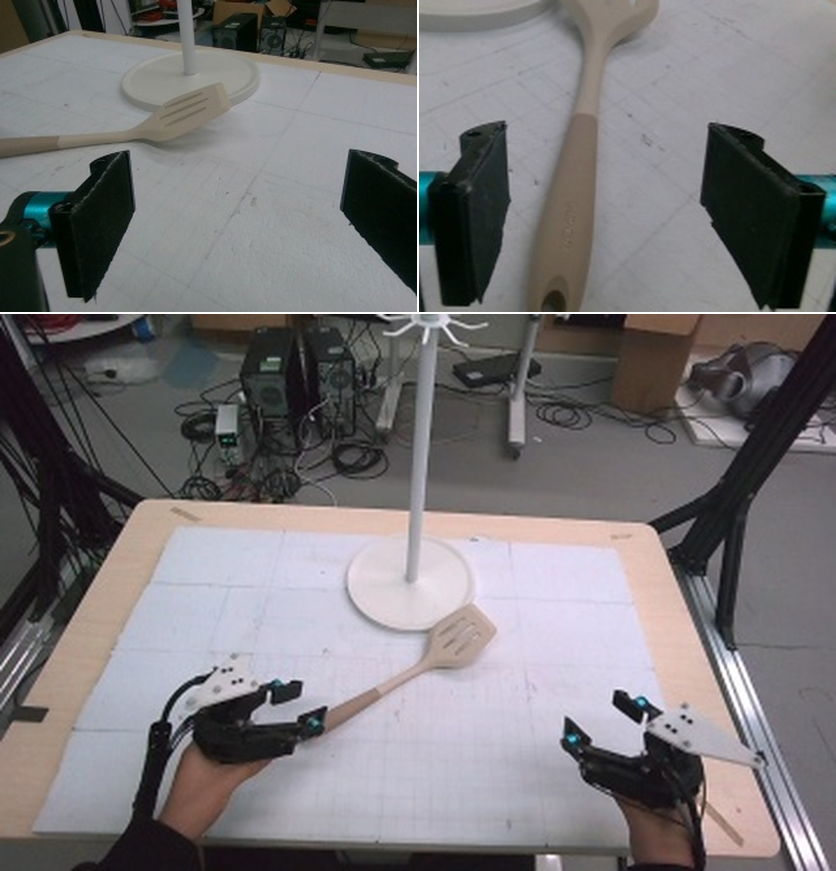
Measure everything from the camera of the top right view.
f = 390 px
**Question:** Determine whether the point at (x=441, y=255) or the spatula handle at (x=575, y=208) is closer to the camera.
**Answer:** point at (x=441, y=255)

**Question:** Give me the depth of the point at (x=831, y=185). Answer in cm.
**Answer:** 8.7

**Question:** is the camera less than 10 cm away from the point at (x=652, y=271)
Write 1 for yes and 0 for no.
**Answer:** 0

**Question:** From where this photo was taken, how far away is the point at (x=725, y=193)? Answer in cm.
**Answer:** 10.0

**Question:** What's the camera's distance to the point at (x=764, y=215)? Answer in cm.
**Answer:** 8.3

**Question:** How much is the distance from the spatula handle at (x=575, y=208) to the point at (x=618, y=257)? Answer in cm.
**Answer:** 3.0

